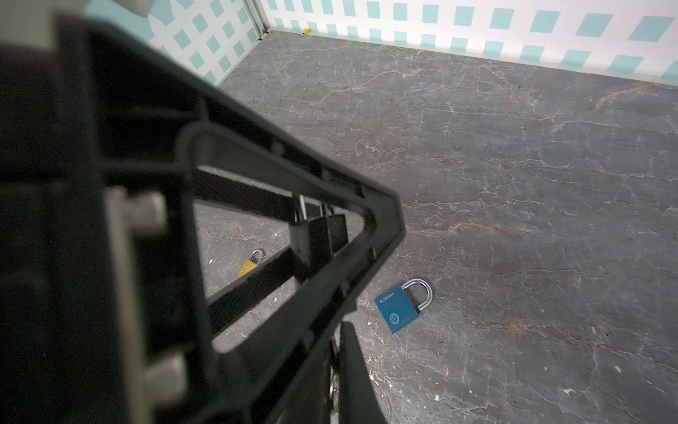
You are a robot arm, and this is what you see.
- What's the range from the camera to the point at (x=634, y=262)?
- Looks like 26.7 cm.
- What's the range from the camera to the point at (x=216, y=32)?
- Looks like 61.6 cm.
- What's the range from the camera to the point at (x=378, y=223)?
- Looks like 7.8 cm.
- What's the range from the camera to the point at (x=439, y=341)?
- Looks like 27.6 cm.
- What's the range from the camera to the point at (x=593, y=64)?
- Looks like 39.6 cm.
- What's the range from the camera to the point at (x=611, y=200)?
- Looks like 29.5 cm.
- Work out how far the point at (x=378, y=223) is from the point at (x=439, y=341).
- That's roughly 25.2 cm.
